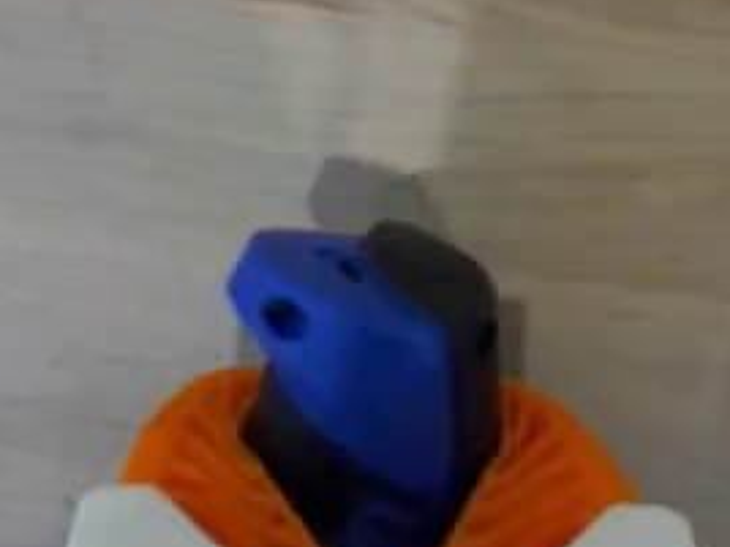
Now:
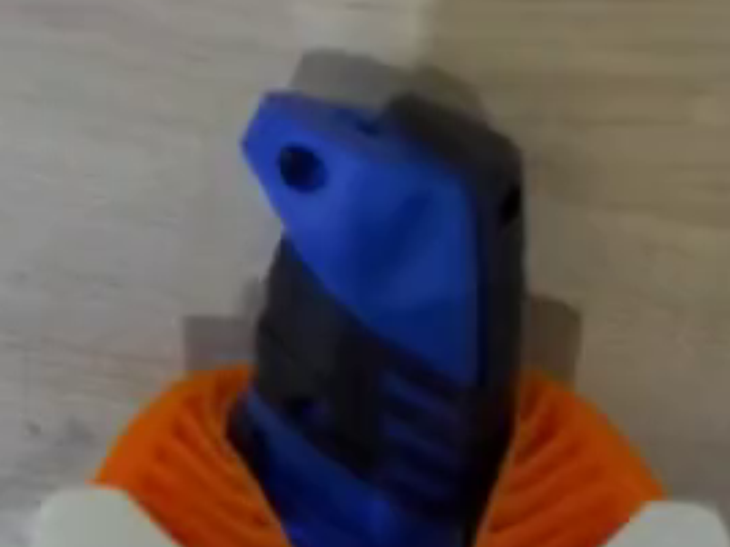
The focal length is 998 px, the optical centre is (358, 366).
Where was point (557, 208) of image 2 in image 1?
[527, 282]
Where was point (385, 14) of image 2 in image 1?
[366, 122]
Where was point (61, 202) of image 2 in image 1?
[92, 295]
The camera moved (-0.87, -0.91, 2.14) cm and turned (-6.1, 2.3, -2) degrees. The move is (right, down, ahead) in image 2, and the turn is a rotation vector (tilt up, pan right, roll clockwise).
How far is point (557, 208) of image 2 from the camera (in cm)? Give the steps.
Same point in image 1: (527, 282)
Lens distortion: small
Without the rotation = (527, 282) rotated by (6.1, -2.3, 2) degrees = (493, 180)
Parallax in x = 493 - 557 = -64 px
Pixels from centre = 493 - 358 = 135 px
Depth = (focal length * move right - pixels from centre * move ahead) / parallax = (998 * (-0.87) - 135 * 2.14) / (-64) = (-868.26 - 288.9) / (-64) = -1157.16 / (-64) = 18.1 cm
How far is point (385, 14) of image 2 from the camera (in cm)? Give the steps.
Same point in image 1: (366, 122)
Lens distortion: small
Without the rotation = (366, 122) rotated by (6.1, -2.3, 2) degrees = (336, 6)
Parallax in x = 336 - 385 = -49 px
Pixels from centre = 336 - 358 = -22 px
Depth = (focal length * move right - pixels from centre * move ahead) / parallax = (998 * (-0.87) - (-22) * 2.14) / (-49) = (-868.26 - (-47.08)) / (-49) = -821.18 / (-49) = 16.8 cm
